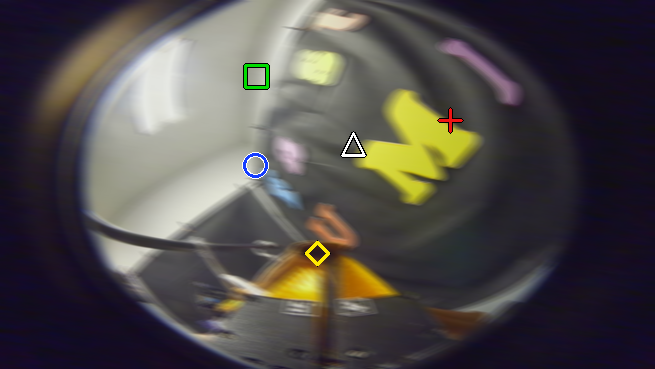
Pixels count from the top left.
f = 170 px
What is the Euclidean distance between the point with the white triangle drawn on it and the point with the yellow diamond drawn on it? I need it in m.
0.54 meters

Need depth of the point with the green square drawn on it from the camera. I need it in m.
1.39 meters

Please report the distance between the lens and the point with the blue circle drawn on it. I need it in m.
2.15 meters

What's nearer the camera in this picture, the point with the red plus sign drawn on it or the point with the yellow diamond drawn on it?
the point with the yellow diamond drawn on it

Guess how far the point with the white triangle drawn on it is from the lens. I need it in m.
0.60 meters

